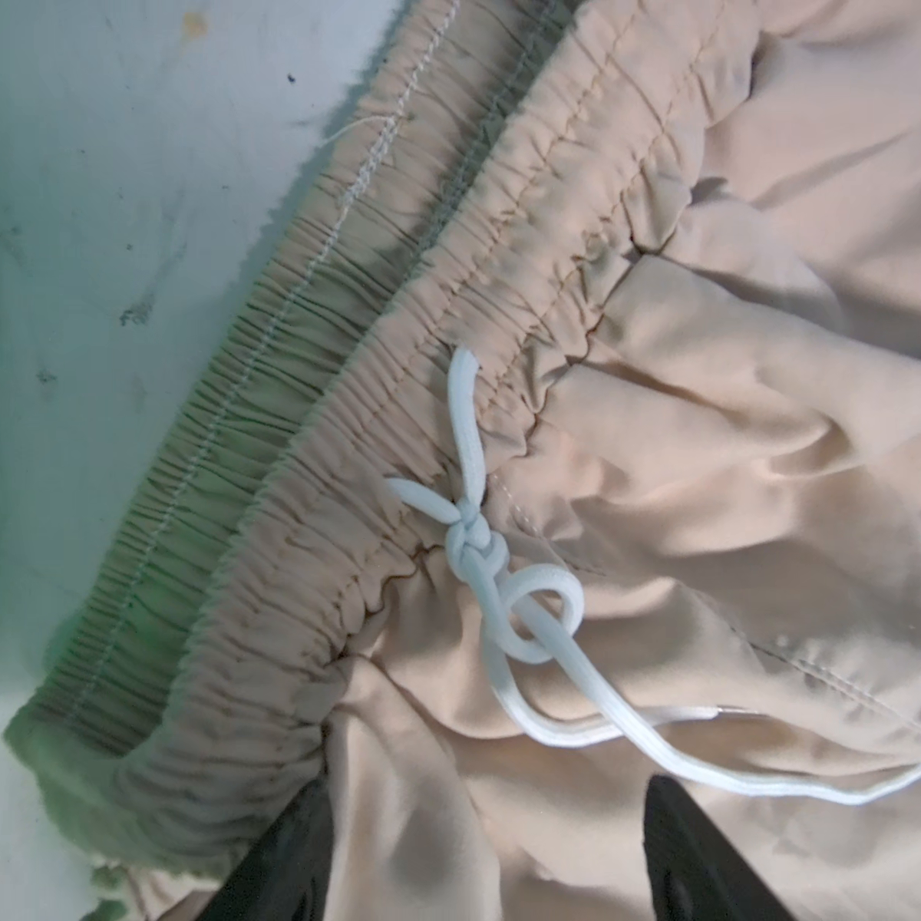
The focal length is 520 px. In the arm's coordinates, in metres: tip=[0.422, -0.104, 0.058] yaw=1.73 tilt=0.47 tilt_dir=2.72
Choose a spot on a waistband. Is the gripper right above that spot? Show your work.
Waistband: at (328, 478)
Spot straight below the gripper: (446, 712)
Gap right in the picture ≈ -0.026 m
Gap up in the picture ≈ 0.053 m
Picture right, in the arm's axes = (cos(yaw), sin(yaw)) = (cos(1.73), sin(1.73)) = (-0.159, 0.987)
Picture up, in the arm's axes = (-sin(yaw), cos(yaw)) = (-0.987, -0.159)
Move = gap right × picture right + gap up × picture up = -0.026 × (-0.159, 0.987) + 0.053 × (-0.987, -0.159) = (-0.048, -0.034) m
Goal = tip + move = (0.422, -0.104) + (-0.048, -0.034) = (0.374, -0.138) m
Length of the move = √((-0.048)² + (-0.034)²) = 0.059 m
Lined up (within 0.02 m)? 0.059 ≥ 0.02, so no
